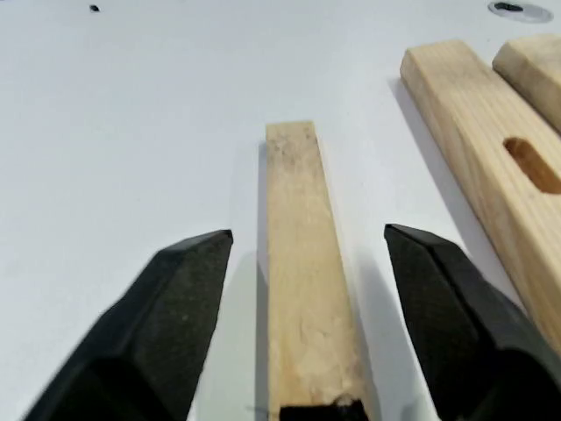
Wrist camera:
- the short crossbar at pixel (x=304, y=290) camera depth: 3 in
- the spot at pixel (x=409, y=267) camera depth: 3 in
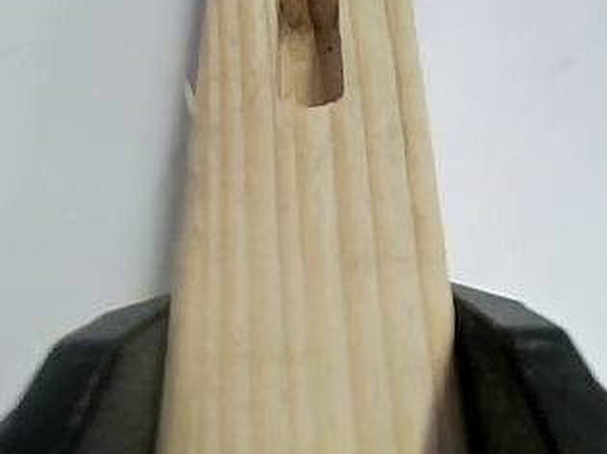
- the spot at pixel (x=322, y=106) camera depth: 4 in
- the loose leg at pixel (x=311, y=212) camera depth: 3 in
